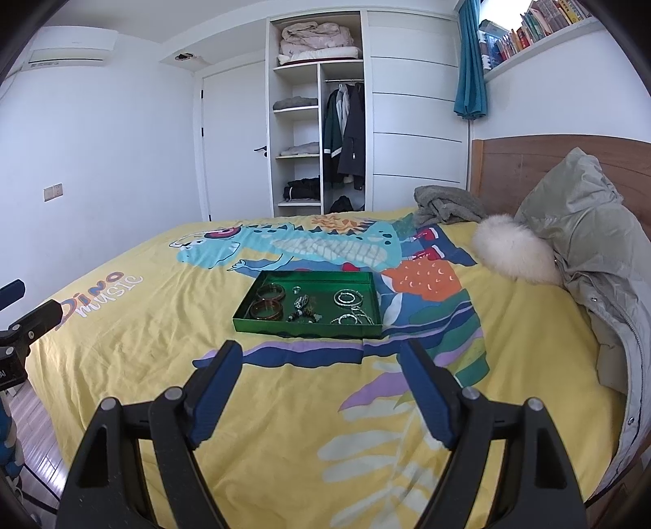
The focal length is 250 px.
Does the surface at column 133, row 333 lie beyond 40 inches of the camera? Nope.
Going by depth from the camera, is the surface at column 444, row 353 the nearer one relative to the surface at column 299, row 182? Yep.
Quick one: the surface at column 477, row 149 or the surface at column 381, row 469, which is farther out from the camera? The surface at column 477, row 149.
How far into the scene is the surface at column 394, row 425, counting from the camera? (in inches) About 11 inches.
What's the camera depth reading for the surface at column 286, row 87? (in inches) About 67 inches.
